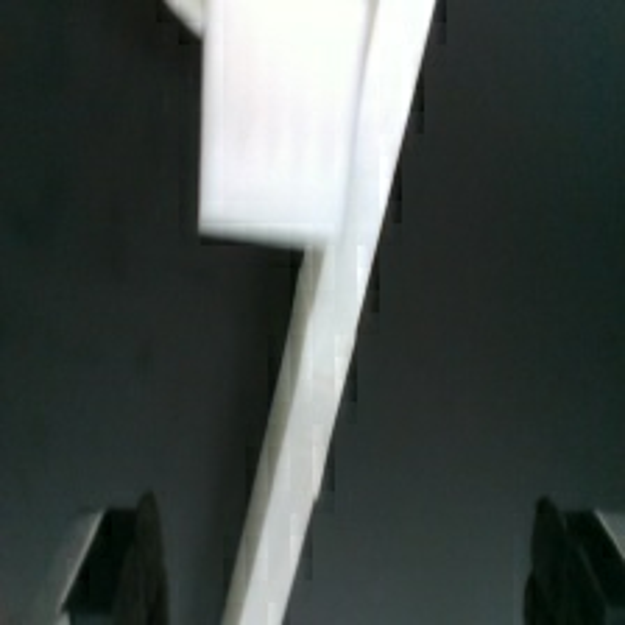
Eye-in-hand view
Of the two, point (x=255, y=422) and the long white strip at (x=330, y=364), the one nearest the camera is the long white strip at (x=330, y=364).
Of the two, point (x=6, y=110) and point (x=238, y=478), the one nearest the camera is point (x=6, y=110).
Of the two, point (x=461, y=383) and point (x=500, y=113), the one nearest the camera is point (x=500, y=113).
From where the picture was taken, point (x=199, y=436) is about 8.7 inches away.
